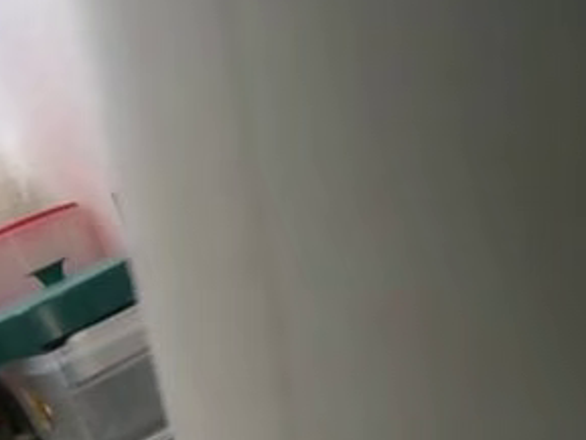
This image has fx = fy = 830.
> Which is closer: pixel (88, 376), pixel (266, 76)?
Pixel (266, 76).
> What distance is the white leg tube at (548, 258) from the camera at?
0.044 m.
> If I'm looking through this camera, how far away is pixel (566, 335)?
0.045 m.
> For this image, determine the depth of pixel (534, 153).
0.042 m.
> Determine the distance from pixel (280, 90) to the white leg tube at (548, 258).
0.018 m.
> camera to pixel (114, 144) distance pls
0.056 m.
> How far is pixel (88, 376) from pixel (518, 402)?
0.854 m.
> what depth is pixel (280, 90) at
0.047 m.
